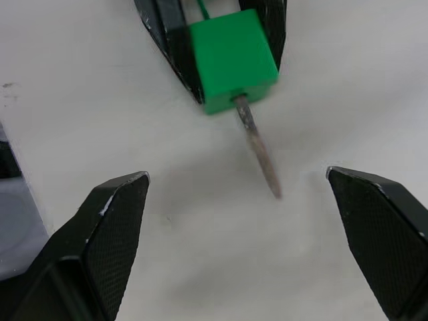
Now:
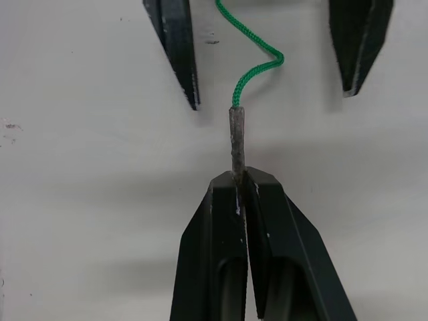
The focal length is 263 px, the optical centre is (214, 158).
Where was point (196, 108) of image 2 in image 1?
moved
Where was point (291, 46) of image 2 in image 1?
out of view
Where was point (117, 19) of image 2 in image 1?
out of view
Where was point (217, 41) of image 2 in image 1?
out of view
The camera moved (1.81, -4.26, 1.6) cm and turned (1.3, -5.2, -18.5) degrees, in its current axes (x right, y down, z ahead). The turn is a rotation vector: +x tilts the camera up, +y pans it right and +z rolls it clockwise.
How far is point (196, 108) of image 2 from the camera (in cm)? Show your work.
Match in image 1: it moved, so can't triangulate
Estimated depth: about 9.9 cm
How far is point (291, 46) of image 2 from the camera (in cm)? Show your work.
Match in image 1: out of view, so can't triangulate
Estimated depth: about 10.8 cm
